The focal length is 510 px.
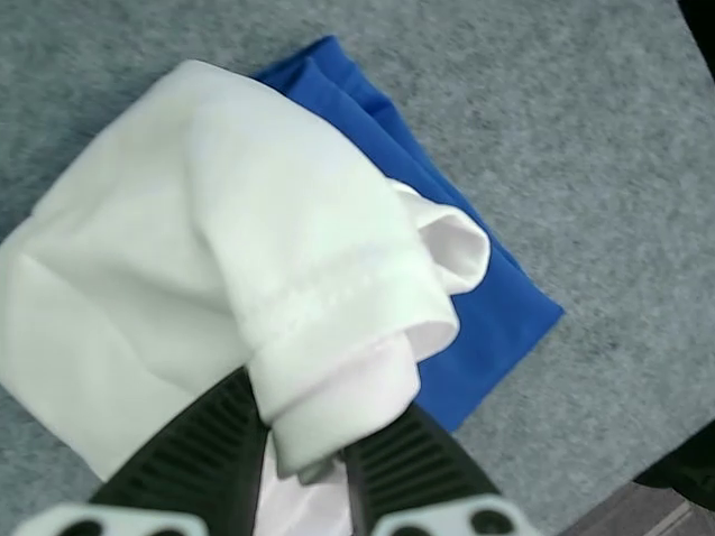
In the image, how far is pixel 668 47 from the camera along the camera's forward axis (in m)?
0.275

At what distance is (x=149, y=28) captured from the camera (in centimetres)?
22.0

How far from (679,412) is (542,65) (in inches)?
8.20

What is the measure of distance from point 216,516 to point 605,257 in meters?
0.255

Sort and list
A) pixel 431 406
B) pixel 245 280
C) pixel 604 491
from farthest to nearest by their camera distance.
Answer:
pixel 604 491 → pixel 431 406 → pixel 245 280

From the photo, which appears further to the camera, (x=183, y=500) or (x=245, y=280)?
(x=245, y=280)

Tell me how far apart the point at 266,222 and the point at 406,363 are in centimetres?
4.2

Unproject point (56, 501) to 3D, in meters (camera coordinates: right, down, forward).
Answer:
(-0.134, 0.104, 0.225)

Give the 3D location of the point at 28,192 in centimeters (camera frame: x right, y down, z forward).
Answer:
(-13.8, -3.2, 21.3)

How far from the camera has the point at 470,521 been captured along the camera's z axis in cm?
7.4

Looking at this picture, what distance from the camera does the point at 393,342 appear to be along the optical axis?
3.98 inches

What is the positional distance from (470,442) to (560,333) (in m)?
0.075

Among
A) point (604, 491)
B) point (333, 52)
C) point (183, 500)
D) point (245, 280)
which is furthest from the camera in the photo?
point (604, 491)

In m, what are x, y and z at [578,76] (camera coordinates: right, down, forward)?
(0.114, -0.099, 0.265)

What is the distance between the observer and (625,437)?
28.8cm

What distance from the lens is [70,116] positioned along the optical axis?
0.215 m

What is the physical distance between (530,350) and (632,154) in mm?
119

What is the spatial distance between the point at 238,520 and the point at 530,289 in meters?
0.206

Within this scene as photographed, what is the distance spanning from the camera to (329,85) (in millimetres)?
209

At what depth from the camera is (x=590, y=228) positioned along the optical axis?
27.4 centimetres

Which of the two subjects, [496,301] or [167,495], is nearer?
[167,495]

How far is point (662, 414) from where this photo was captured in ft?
0.957

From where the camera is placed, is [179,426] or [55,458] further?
[55,458]
